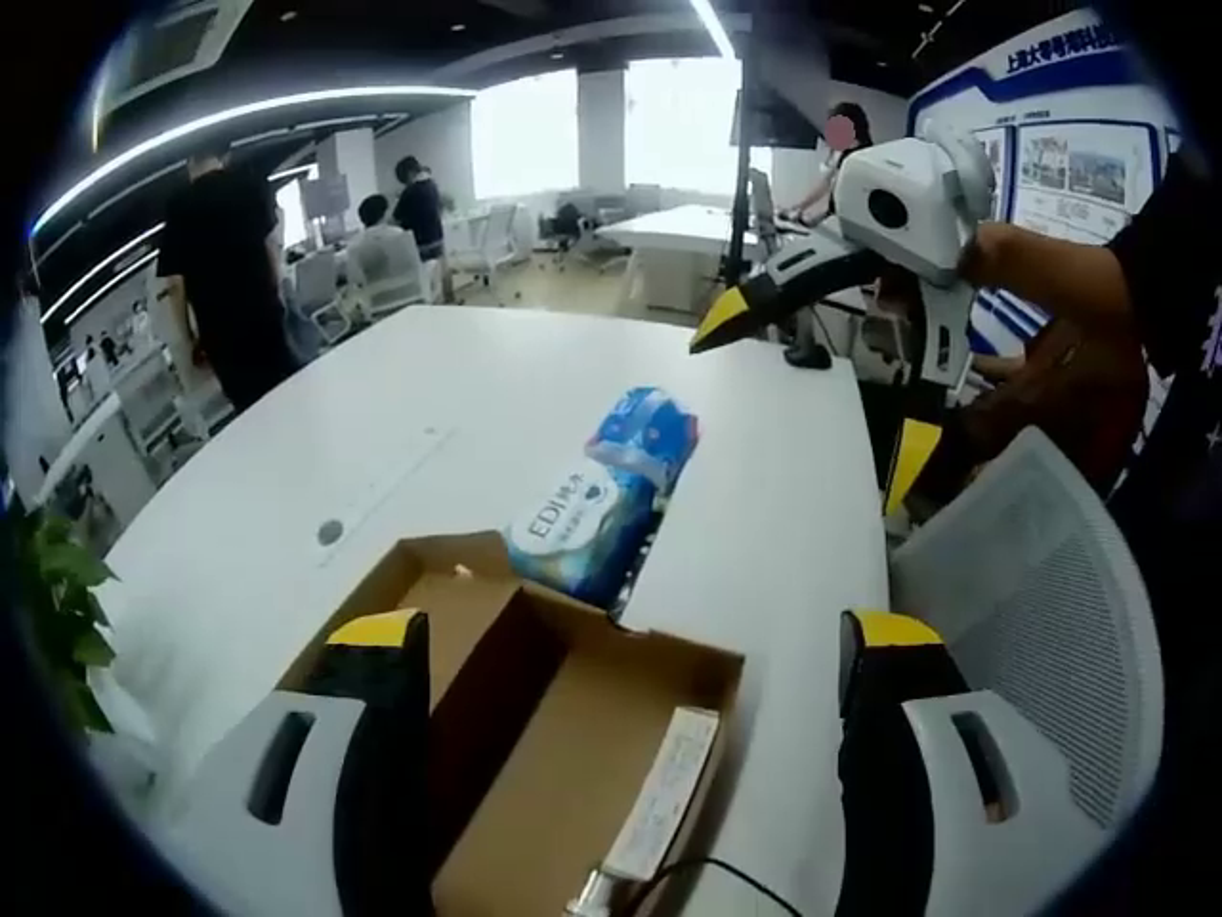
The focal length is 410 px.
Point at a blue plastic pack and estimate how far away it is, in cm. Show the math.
Location: (646, 438)
Endpoints: (609, 414), (688, 457)
Apparent size = √((688 - 609)² + (457 - 414)²) = 90 px
Actual size ≈ 10.6 cm
Distance from the camera = focal length × actual size / apparent size = 410 × 10.6 / 90 = 48.3 cm
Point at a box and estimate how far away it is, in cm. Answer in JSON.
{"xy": [554, 698], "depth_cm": 26.3}
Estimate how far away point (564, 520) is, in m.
0.327
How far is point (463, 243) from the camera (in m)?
2.909
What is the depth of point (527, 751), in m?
0.225
